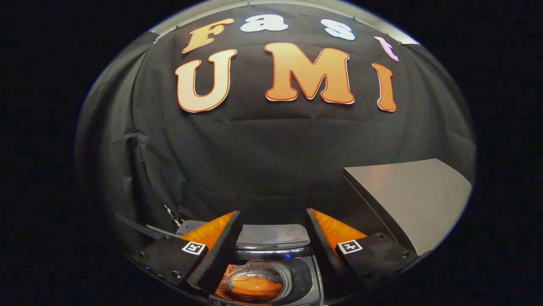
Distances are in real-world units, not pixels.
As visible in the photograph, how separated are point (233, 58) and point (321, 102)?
42.6 cm

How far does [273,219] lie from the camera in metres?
0.590

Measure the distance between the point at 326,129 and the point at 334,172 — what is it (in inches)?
8.25

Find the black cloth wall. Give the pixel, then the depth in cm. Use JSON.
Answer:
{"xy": [254, 161], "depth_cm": 52.0}

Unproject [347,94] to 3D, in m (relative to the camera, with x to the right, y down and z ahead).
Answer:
(0.296, -0.286, 0.452)

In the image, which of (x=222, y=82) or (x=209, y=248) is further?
(x=222, y=82)

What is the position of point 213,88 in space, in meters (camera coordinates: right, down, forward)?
(-0.249, -0.305, 0.442)

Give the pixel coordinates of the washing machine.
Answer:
[271,272]

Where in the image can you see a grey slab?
[407, 199]

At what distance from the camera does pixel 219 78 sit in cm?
43.0

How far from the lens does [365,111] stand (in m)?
0.470

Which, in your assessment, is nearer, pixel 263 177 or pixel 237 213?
pixel 237 213

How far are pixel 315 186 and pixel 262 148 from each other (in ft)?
0.939

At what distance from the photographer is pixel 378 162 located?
530mm

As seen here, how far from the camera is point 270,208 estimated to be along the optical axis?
574 mm

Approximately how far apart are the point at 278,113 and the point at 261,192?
366 mm

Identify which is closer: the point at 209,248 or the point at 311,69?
the point at 209,248

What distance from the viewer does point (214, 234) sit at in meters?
0.087

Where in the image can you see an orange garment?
(254, 287)

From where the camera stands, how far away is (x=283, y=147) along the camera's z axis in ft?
1.663

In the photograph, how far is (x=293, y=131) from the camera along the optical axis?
493mm
